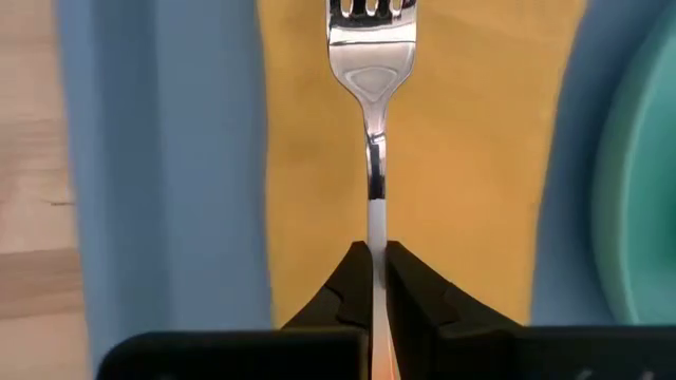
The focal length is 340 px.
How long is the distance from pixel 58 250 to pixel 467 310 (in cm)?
15.2

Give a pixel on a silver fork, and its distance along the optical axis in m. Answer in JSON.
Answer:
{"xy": [372, 127], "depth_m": 0.093}

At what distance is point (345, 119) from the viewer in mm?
140

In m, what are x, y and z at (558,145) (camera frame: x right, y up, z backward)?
(0.103, 0.023, -0.160)

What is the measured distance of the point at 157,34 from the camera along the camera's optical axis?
12.3cm

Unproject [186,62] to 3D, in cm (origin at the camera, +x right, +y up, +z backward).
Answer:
(-6.0, 5.1, -13.2)

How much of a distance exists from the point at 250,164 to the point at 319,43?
0.06 m

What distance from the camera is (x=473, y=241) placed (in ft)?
0.52

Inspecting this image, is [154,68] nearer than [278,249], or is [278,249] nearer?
[154,68]

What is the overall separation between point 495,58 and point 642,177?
0.10m

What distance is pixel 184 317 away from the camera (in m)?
0.15

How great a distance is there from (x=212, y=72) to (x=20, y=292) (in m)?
0.12

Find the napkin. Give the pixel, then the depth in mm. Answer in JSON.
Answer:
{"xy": [465, 158], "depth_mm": 151}

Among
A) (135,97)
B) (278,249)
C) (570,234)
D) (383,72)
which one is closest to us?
(383,72)

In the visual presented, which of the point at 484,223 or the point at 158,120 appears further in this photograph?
the point at 484,223

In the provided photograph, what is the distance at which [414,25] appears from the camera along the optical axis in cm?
8.7

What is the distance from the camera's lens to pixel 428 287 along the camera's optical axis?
74mm

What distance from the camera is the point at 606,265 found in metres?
0.17

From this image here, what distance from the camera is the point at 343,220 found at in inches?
5.86
